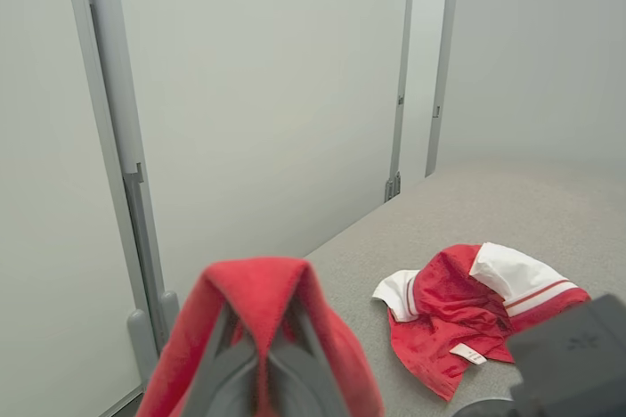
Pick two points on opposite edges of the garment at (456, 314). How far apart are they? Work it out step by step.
Actual span ≈ 18.2 cm
Edge pixels: (396, 351), (542, 263)
Apparent span = √((542 − 396)² + (351 − 263)²) = 170 px
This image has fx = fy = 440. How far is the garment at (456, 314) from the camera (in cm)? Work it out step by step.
Depth = focal length × actual span ÷ apparent span = 440 × 18.2 ÷ 170 = 47.1 cm
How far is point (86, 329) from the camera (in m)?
0.726
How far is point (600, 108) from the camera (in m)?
1.180
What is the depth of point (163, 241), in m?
0.818
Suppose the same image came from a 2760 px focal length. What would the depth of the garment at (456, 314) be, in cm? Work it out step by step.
Depth = focal length × actual span ÷ apparent span = 2760 × 18.2 ÷ 170 = 295.5 cm
